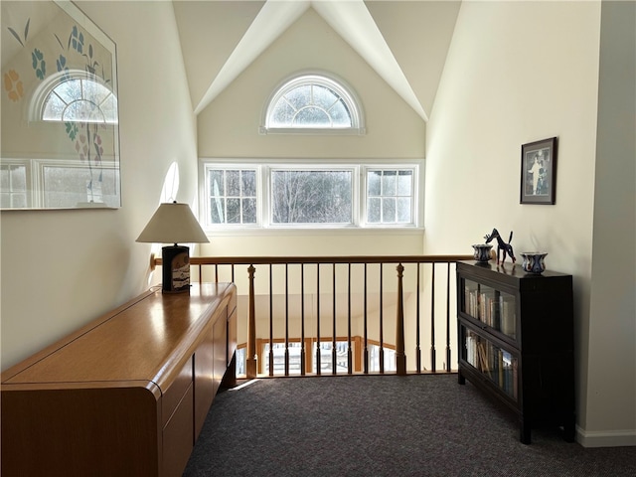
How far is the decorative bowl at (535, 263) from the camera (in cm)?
227.5
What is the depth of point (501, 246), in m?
2.72
